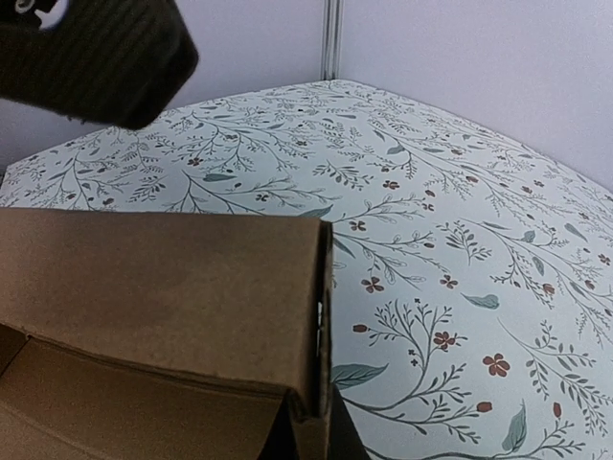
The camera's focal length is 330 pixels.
Q: What's the range from the camera to the spot at column 499, row 406? A rough figure will do.
A: approximately 13 cm
Q: How far does the spot at column 302, row 203 lie from the point of view of this shot? A rough figure will do.
A: approximately 28 cm
Q: Answer this for the image: the spot at column 347, row 78 closer to the camera than the spot at column 196, row 193?
A: no
Q: What distance is the spot at column 228, row 195 from the camera at? A rough figure will do.
A: approximately 28 cm
